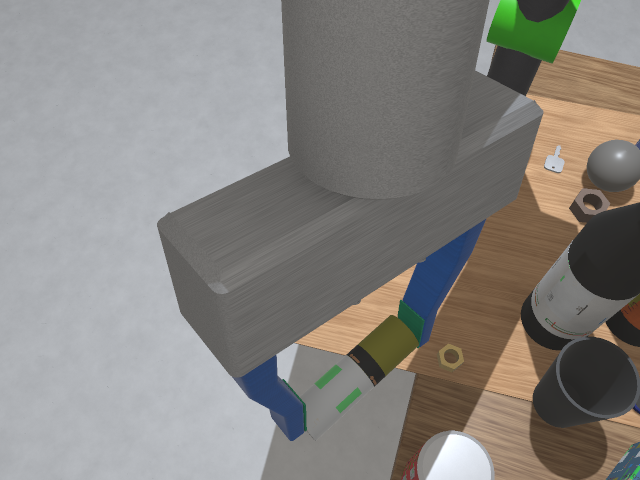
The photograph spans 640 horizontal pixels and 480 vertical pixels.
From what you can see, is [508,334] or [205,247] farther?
[508,334]

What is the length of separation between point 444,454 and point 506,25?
441 millimetres

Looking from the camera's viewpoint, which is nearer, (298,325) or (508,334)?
(298,325)

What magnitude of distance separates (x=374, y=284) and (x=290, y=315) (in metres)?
0.04

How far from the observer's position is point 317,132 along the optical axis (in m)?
0.17

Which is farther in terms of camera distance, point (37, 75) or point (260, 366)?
point (37, 75)

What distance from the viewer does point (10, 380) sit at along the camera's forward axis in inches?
62.77

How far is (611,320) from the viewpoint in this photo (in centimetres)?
68.2

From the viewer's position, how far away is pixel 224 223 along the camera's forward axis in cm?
17.3

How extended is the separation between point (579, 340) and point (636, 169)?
27.8 centimetres

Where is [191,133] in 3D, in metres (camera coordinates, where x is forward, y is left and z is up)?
(1.990, 0.431, 0.358)

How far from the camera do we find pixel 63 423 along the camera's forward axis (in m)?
1.54

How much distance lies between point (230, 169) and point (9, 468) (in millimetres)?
1035

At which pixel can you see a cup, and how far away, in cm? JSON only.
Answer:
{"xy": [587, 383], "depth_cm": 63.1}

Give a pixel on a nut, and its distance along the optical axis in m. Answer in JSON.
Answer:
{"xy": [593, 200], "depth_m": 0.764}

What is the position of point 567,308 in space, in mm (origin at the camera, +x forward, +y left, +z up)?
(594, -248, -69)

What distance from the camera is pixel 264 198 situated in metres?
0.18

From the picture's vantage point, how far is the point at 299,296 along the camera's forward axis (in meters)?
0.18

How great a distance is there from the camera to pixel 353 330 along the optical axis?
689 millimetres
